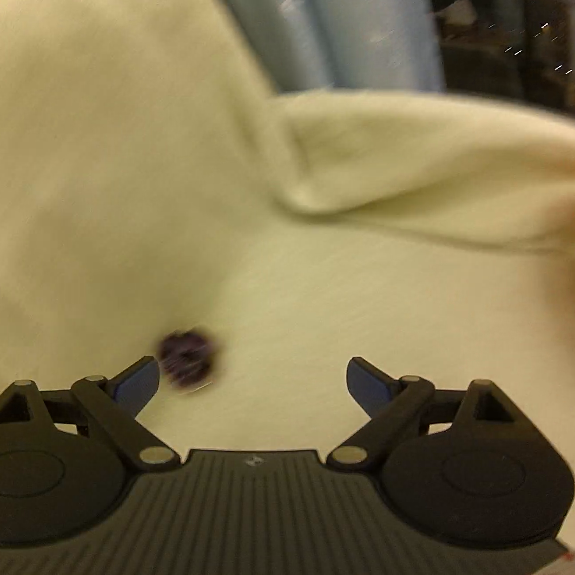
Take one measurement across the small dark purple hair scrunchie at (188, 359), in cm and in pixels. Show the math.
Actual span ≈ 5.6 cm
Opposite edges: (173, 332), (205, 385)
Span in pixels = √((205 - 173)² + (385 - 332)²) = 62 px
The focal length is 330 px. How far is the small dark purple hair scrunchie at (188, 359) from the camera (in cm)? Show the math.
Distance = focal length · actual span / span in pixels = 330 · 5.6 / 62 = 29.8 cm
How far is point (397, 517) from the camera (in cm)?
4.3
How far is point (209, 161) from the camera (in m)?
0.335
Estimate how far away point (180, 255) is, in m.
0.319
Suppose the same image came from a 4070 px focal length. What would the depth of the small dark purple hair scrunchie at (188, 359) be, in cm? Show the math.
Distance = focal length · actual span / span in pixels = 4070 · 5.6 / 62 = 367.6 cm
